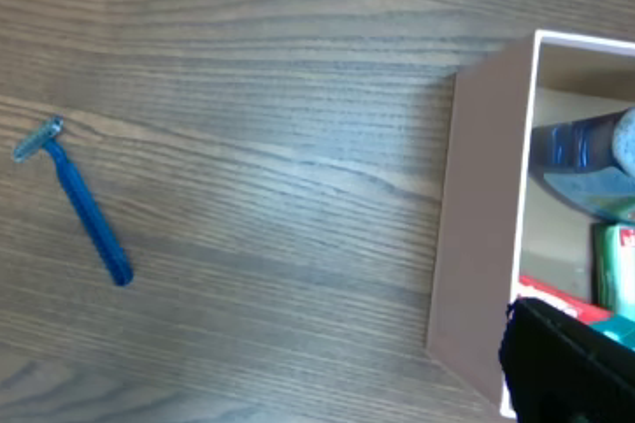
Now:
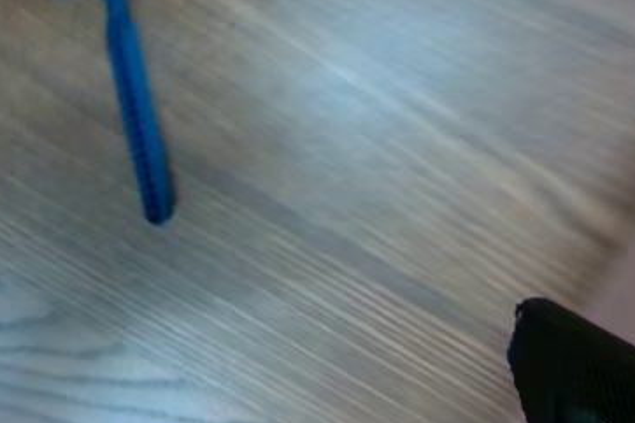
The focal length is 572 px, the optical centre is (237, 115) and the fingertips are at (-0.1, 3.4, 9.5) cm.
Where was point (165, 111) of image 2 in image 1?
[109, 211]
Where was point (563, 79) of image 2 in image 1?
[354, 105]
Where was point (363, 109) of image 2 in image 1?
[233, 166]
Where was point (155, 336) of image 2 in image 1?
[149, 367]
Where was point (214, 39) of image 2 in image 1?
[127, 153]
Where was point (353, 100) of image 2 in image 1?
[225, 163]
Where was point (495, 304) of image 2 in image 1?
[369, 265]
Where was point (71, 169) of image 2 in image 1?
[60, 269]
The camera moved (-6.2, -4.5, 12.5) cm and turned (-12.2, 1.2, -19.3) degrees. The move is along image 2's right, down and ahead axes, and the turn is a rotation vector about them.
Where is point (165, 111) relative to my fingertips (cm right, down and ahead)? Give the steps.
Same point in image 1: (109, 211)
Lens distortion: small
With the camera's turn undone = (109, 211) rotated by (12.2, -1.2, 19.3) degrees = (93, 41)
Shift in x = 93 − 165 = -72 px
Pixels from centre = 93 − 237 = -144 px
Depth = (focal length × move right − pixels from centre × move ahead) / shift = (572 × (-6.2) − (-144) × 12.5) / (-72) = (-3546.4 − (-1800)) / (-72) = -1746.4 / (-72) = 24.3 cm
Right of the camera = (x − centre x) × depth / focal length = (165 − 237) × 24.3 / 572 = -3.1 cm
Down from the camera = (y − centre y) × depth / focal length = (111 − 115) × 24.3 / 572 = -0.2 cm
From the fingertips = (right, down, depth) − fingertips = (-3.1, -0.2, 24.3) − (-0.1, 3.4, 9.5) = (-3.0, -3.6, 14.8) cm
Between the fingers? no
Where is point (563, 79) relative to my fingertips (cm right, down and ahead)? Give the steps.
Same point in image 1: (354, 105)
Lens distortion: small
With the camera's turn undone = (354, 105) rotated by (12.2, -1.2, 19.3) degrees = (361, 22)
Shift in x = 361 − 563 = -202 px
Pixels from centre = 361 − 237 = 124 px
Depth = (focal length × move right − pixels from centre × move ahead) / shift = (572 × (-6.2) − 124 × 12.5) / (-202) = (-3546.4 − 1550) / (-202) = -5096.4 / (-202) = 25.2 cm
Right of the camera = (x − centre x) × depth / focal length = (563 − 237) × 25.2 / 572 = 14.4 cm
Down from the camera = (y − centre y) × depth / focal length = (79 − 115) × 25.2 / 572 = -1.6 cm
From the fingertips = (right, down, depth) − fingertips = (14.4, -1.6, 25.2) − (-0.1, 3.4, 9.5) = (14.5, -5.0, 15.7) cm
Between the fingers? no
